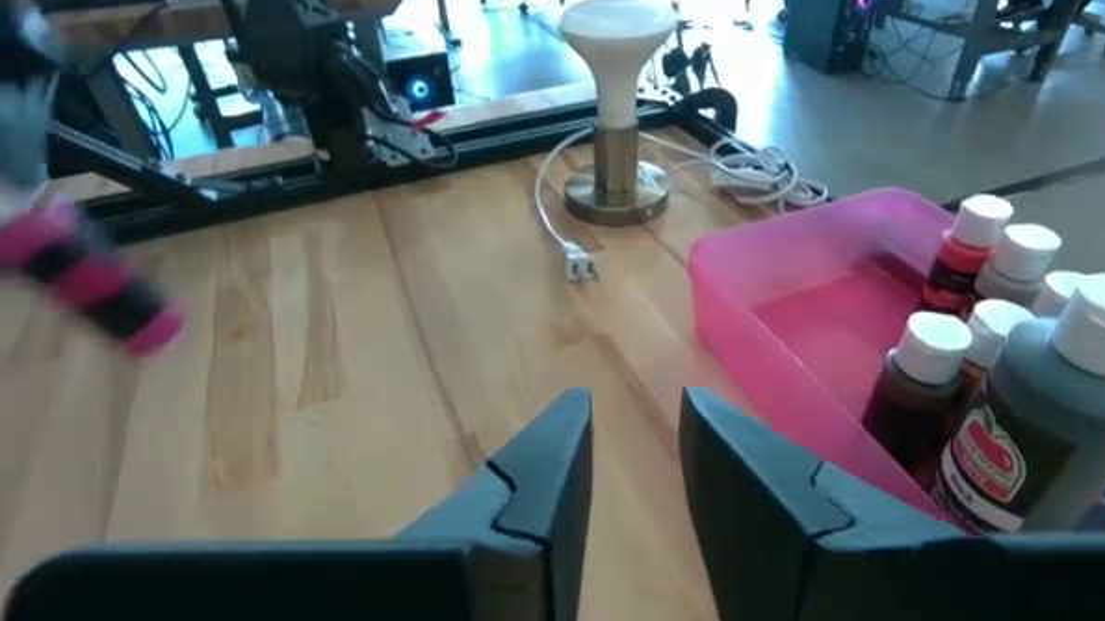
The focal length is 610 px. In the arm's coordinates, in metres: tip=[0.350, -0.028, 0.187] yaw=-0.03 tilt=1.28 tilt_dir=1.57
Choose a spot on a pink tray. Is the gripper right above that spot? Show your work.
Pink tray: pixel (806, 276)
Where the gripper would land: below the picture
Gap right in the picture ≈ 0.132 m
Gap up in the picture ≈ 0.296 m
Picture right, in the arm's axes = (cos(yaw), sin(yaw)) = (cos(-0.03), sin(-0.03)) = (1.000, -0.030)
Picture up, in the arm's axes = (-sin(yaw), cos(yaw)) = (0.030, 1.000)
Move = gap right × picture right + gap up × picture up = 0.132 × (1.000, -0.030) + 0.296 × (0.030, 1.000) = (0.141, 0.292) m
Goal = tip + move = (0.350, -0.028) + (0.141, 0.292) = (0.491, 0.264) m
Length of the move = √(0.141² + 0.292²) = 0.324 m
Lined up (within 0.02 m)? 0.324 ≥ 0.02, so no
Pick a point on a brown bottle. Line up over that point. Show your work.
Brown bottle: pixel (910, 406)
Where the gripper would land: below the picture
Gap right in the picture ≈ 0.126 m
Gap up in the picture ≈ 0.122 m
Picture right, in the arm's axes = (cos(yaw), sin(yaw)) = (cos(-0.03), sin(-0.03)) = (1.000, -0.030)
Picture up, in the arm's axes = (-sin(yaw), cos(yaw)) = (0.030, 1.000)
Move = gap right × picture right + gap up × picture up = 0.126 × (1.000, -0.030) + 0.122 × (0.030, 1.000) = (0.130, 0.118) m
Goal = tip + move = (0.350, -0.028) + (0.130, 0.118) = (0.480, 0.090) m
Length of the move = √(0.130² + 0.118²) = 0.176 m
Already lined up (within 0.02 m)? 0.176 ≥ 0.02, so no
